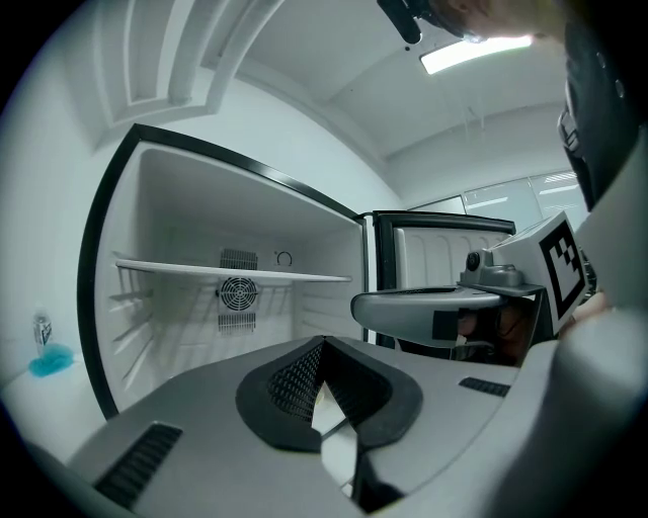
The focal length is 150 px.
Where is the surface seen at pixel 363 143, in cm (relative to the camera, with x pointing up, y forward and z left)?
(182.3, 202.6, -63.5)

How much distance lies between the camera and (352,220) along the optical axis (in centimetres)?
30.7

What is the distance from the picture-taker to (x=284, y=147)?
927 mm

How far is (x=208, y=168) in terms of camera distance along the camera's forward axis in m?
0.132

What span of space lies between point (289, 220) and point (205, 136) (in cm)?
86.5

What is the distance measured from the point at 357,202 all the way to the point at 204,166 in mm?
1511

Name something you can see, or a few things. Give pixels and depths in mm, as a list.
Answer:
- fan grille (236, 294): 308 mm

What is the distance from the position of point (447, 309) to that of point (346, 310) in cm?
25.6

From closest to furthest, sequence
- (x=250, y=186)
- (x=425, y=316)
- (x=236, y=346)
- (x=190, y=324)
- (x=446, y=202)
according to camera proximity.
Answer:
(x=425, y=316)
(x=250, y=186)
(x=190, y=324)
(x=236, y=346)
(x=446, y=202)

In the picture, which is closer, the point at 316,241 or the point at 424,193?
the point at 316,241

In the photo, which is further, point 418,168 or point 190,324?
point 418,168

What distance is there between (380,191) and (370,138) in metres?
1.245

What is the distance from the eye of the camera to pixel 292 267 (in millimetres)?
428

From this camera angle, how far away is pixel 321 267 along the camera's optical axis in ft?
1.234

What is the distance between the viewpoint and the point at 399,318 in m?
0.090

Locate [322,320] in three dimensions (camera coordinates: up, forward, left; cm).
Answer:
(-14.9, 35.5, 0.3)

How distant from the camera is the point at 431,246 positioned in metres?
0.279

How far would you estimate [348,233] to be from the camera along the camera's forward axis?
0.329 m
